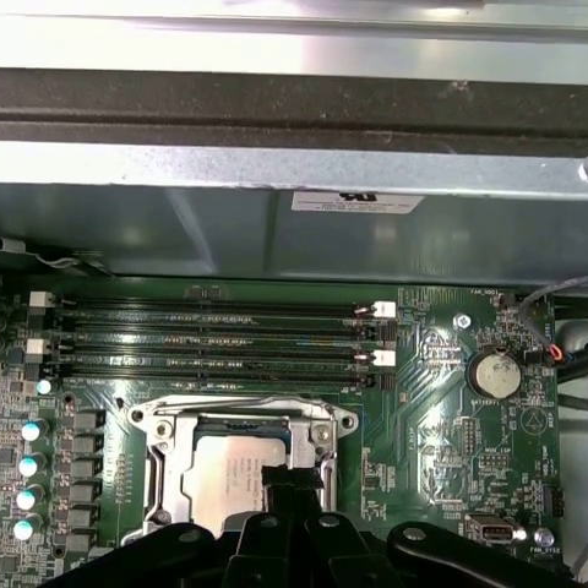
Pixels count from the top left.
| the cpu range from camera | 20.7 centimetres. |
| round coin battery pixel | (494, 371) |
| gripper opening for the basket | No basket visible. |
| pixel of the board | (433, 418) |
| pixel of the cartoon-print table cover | No cartoon-print table cover in view. |
